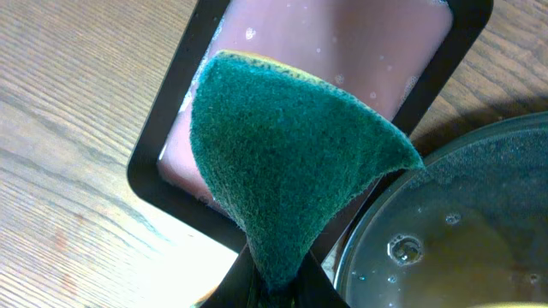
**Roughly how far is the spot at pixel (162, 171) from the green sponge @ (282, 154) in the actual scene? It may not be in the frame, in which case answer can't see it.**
Approximately 236 mm.

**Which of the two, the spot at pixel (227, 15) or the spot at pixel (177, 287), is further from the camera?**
The spot at pixel (177, 287).

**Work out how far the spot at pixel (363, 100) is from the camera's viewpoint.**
Approximately 241 mm.

